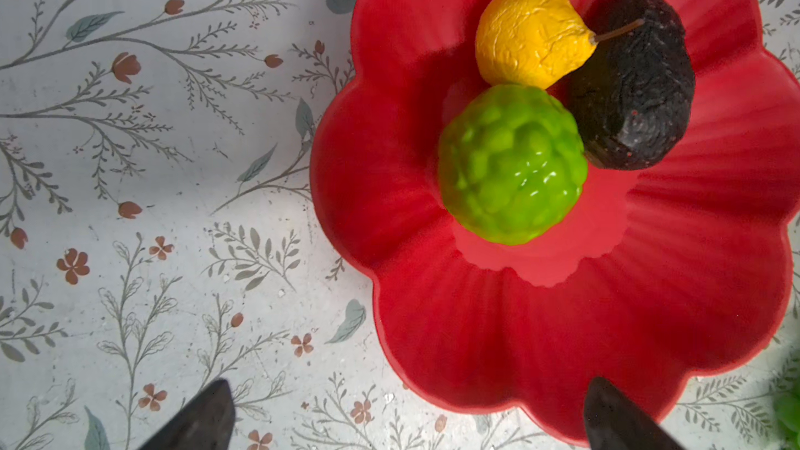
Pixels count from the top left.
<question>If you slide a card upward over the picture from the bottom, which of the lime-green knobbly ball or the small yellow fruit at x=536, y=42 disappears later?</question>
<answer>The small yellow fruit.</answer>
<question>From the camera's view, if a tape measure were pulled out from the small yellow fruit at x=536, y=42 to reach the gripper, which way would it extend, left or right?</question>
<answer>Left.</answer>
